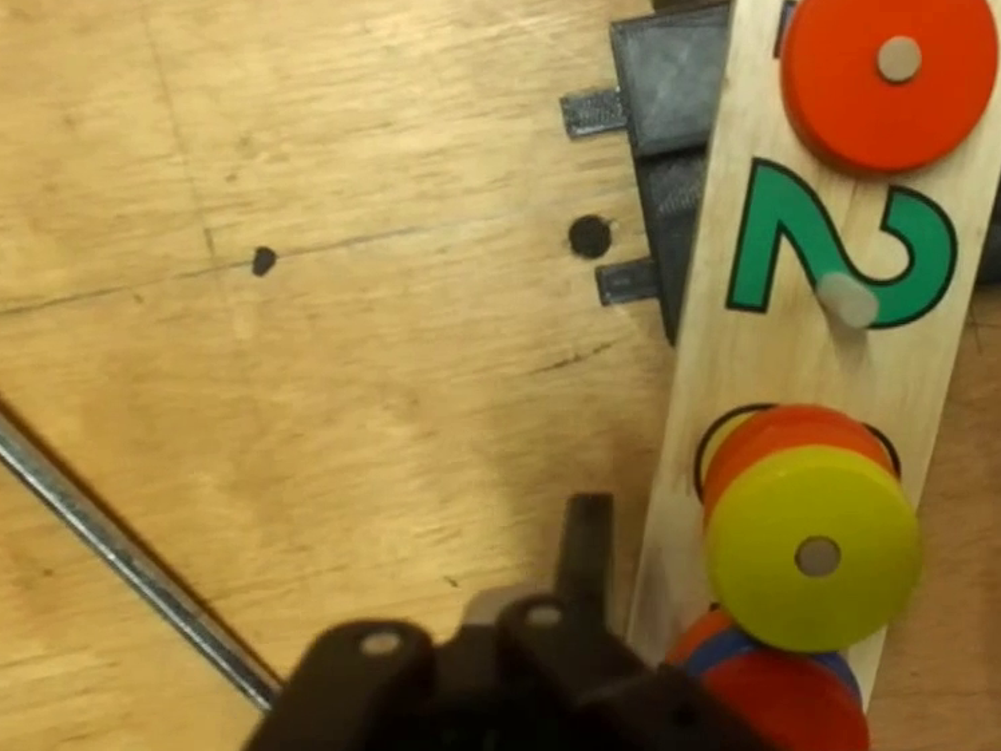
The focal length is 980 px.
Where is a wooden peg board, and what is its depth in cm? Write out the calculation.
Location: (759, 356)
Edges: (692, 268), (966, 315)
Size in pixels = sqrt((966 - 692)^2 + (315 - 268)^2) = 278 px
Physical size: about 5.3 cm
Distance from the camera = focal length * physical size / size in pixels = 980 * 5.3 / 278 = 18.7 cm
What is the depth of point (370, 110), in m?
0.204
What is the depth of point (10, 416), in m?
0.217
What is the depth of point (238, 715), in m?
0.232
